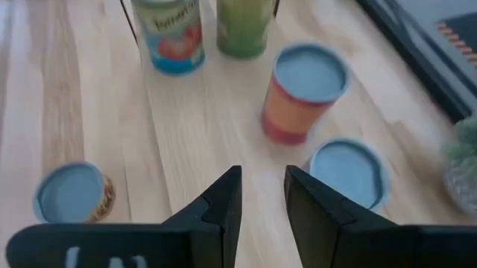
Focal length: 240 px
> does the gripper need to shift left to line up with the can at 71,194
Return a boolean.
True
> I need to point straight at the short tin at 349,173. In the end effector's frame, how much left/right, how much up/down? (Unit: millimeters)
77 mm right and 43 mm down.
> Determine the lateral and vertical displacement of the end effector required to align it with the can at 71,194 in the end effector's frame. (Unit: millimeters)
186 mm left and 86 mm down.
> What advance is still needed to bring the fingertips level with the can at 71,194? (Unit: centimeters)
10.6 cm.
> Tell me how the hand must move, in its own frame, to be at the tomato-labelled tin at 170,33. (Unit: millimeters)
85 mm left, 67 mm up and 162 mm forward.
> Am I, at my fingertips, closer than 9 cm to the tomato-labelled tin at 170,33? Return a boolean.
False
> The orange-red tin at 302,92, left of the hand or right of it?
Right.
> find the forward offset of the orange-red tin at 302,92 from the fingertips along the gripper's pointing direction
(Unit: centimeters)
9.9 cm.
